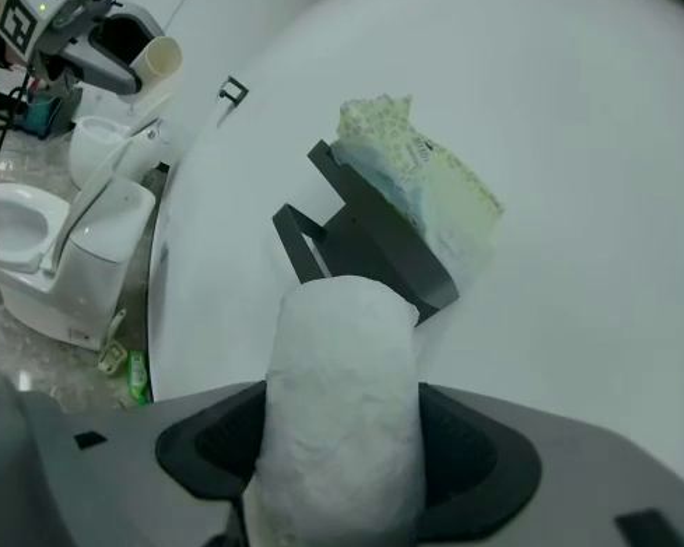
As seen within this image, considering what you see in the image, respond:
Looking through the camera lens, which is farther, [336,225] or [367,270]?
[336,225]

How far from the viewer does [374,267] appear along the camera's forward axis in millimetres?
218

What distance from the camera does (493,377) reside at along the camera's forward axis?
0.14 metres

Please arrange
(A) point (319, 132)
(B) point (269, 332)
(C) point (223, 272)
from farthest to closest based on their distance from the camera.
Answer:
(C) point (223, 272) → (A) point (319, 132) → (B) point (269, 332)

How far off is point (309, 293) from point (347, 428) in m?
0.06

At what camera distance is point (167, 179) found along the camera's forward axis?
149.7 cm

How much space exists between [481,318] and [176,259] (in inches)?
34.09

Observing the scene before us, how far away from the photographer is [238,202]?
0.45 meters

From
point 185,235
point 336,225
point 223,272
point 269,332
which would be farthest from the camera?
point 185,235

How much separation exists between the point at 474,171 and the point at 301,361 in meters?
0.23

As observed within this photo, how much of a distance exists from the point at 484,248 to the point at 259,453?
0.21 meters

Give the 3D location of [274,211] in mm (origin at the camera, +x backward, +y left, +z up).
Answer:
(-355, 117, 108)

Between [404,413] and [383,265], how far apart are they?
0.515 ft

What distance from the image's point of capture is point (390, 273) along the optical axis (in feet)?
0.68

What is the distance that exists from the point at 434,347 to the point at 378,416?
5.06 inches

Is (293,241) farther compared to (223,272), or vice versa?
(223,272)

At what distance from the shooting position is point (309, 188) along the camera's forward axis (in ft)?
1.04

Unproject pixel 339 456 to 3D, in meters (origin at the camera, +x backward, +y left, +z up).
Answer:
(-0.054, 0.001, -0.058)

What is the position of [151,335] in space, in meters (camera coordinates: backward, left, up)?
(-0.677, 0.785, -0.248)

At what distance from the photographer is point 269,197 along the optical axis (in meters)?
0.38

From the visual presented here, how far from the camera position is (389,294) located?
0.325ft

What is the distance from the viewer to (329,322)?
88 millimetres

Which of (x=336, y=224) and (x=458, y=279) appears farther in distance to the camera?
(x=336, y=224)
